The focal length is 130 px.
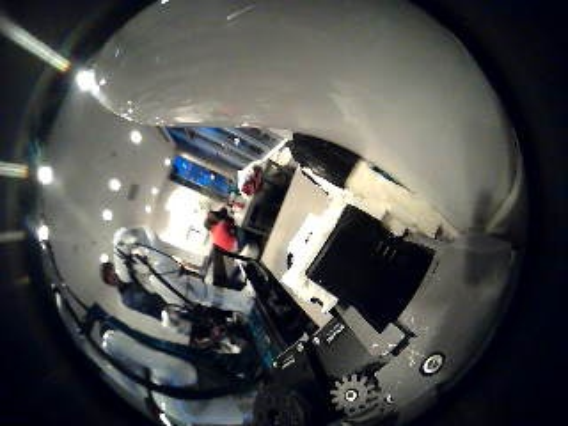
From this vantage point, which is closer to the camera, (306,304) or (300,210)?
(306,304)

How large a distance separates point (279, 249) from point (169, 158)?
665.4 centimetres

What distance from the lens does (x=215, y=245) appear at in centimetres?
137.0

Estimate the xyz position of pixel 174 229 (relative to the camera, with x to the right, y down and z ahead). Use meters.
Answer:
(-4.718, 0.869, 4.830)

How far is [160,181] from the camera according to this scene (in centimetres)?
446.2

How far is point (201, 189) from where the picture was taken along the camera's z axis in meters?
5.721

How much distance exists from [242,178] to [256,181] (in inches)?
10.33

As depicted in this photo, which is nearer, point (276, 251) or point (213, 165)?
point (276, 251)

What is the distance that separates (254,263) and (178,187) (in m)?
6.253

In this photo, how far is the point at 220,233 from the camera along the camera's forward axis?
2.134 meters

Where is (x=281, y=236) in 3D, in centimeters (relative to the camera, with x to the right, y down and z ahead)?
(-0.9, 13.6, 66.9)

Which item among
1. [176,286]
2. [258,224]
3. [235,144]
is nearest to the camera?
[176,286]

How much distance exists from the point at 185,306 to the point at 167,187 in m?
6.869

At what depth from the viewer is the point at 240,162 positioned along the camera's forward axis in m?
5.243

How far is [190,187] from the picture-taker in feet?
17.963

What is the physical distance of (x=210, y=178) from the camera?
574.1cm

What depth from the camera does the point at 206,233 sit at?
555.2 cm

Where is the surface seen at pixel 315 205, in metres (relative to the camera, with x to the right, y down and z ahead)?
(0.131, -0.020, 0.544)

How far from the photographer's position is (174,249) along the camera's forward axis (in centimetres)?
468.7

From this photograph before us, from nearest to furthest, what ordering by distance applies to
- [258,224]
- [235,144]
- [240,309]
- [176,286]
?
[176,286], [240,309], [258,224], [235,144]

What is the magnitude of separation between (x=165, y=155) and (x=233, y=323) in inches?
251.82

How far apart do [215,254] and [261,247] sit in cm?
129.6

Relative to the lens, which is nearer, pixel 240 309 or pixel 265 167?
pixel 240 309
